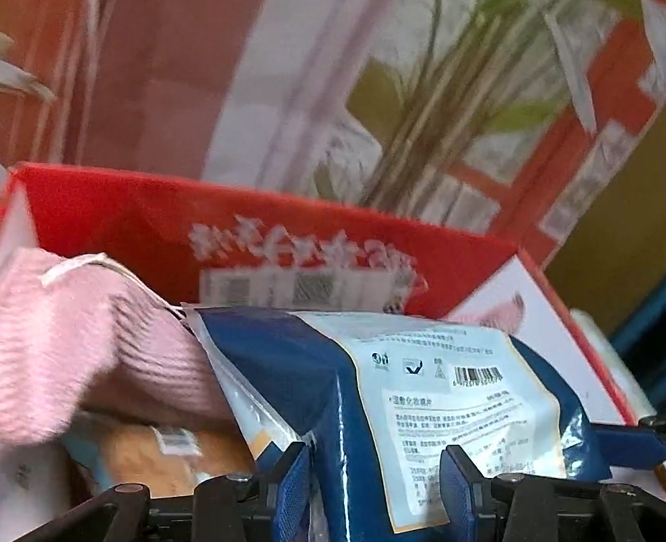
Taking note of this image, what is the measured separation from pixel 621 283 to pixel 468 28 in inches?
18.11

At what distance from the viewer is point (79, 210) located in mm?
210

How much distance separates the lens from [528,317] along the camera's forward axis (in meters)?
0.293

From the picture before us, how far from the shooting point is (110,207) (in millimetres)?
215

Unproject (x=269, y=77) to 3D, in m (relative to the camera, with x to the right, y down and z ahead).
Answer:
(-0.050, -0.149, 0.363)

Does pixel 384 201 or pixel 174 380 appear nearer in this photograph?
pixel 174 380

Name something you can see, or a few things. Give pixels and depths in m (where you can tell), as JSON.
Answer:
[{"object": "blue pouch", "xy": [417, 393]}, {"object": "pink cloth", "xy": [46, 366], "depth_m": 0.154}, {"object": "red box", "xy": [316, 245], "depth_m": 0.266}]

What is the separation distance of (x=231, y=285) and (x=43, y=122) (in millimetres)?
233

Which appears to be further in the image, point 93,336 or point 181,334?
point 181,334

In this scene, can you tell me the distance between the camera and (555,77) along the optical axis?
1.274 feet

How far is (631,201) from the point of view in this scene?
525 mm

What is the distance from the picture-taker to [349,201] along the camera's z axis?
450 millimetres

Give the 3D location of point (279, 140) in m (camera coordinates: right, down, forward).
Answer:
(-0.045, -0.107, 0.401)

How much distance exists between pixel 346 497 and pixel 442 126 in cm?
35.4

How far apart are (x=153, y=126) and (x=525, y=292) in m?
0.301

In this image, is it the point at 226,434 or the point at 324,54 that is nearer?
the point at 226,434

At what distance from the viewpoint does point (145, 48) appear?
0.326m

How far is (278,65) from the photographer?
0.357 m
